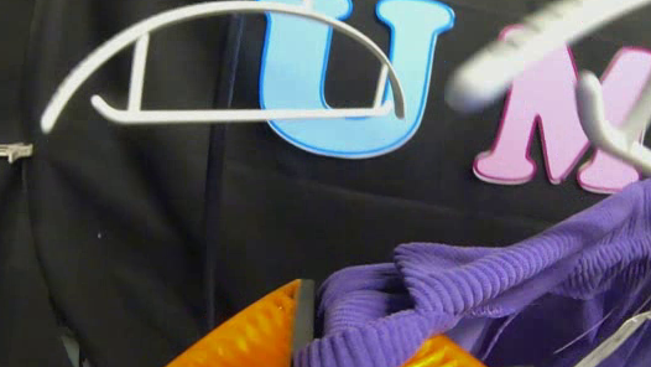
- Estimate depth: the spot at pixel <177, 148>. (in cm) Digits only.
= 69.1
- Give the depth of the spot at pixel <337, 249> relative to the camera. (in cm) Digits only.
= 69.9
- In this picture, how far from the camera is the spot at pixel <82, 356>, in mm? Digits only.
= 886
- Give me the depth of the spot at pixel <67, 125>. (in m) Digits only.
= 0.705
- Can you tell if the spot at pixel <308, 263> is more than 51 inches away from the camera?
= No.
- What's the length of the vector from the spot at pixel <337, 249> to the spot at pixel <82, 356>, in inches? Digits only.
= 34.0
